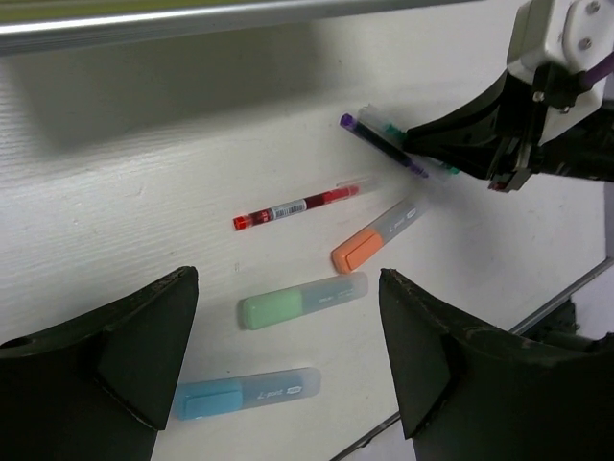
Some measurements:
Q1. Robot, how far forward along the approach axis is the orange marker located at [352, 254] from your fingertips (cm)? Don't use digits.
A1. eleven centimetres

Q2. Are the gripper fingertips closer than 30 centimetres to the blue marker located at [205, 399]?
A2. yes

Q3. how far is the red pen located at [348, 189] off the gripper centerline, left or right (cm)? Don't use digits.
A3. five centimetres right

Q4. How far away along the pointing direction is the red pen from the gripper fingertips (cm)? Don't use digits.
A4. fifteen centimetres

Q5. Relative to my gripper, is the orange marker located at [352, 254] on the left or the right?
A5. right

